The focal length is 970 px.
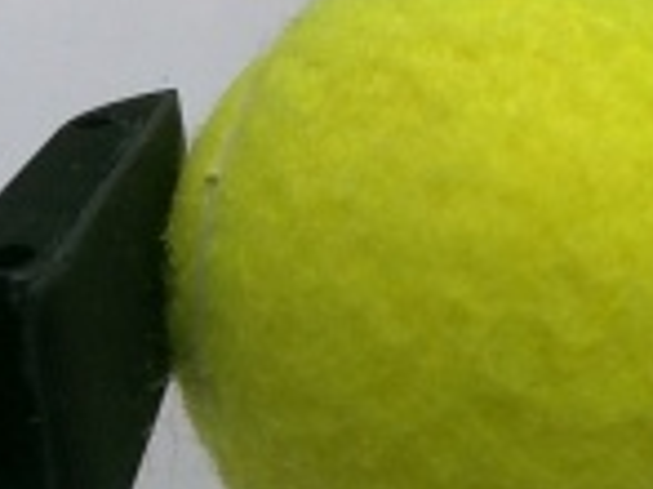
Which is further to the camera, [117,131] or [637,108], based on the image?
[117,131]

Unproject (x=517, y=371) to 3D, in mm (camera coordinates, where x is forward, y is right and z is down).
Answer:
(60, 12, 8)

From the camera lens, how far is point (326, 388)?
0.211ft

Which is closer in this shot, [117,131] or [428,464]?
[428,464]

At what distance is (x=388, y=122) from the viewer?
0.063 m

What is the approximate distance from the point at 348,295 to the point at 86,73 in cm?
32.8

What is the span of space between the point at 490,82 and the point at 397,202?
10mm

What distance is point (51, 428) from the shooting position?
76mm

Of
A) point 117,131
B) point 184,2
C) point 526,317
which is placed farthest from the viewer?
point 184,2

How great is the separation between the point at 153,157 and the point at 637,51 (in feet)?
0.153

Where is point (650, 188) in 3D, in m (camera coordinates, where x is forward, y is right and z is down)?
(0.059, 0.020, -0.004)

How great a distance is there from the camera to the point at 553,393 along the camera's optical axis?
0.195ft

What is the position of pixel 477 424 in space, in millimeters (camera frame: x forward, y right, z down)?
(61, 10, 11)

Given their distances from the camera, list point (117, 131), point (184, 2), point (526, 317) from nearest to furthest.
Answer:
point (526, 317)
point (117, 131)
point (184, 2)

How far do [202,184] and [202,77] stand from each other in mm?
301

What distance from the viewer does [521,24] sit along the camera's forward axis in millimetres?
65

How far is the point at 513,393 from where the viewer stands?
0.196 feet

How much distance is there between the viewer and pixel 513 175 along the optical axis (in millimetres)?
59

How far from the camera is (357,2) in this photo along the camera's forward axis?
0.072 meters

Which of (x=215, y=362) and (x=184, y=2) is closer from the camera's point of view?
(x=215, y=362)

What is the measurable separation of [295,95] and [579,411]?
29 millimetres

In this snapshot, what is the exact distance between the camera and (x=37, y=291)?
0.071 m
